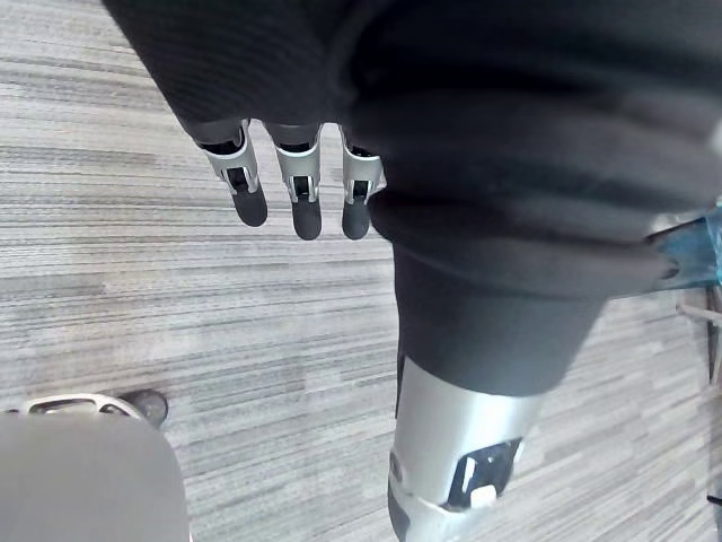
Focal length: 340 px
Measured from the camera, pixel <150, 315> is 19.8 inches away.
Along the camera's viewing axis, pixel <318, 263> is 24.2 inches out.
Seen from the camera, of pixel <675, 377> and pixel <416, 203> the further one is pixel <675, 377>.
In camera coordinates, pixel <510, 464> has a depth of 3.3 inches.
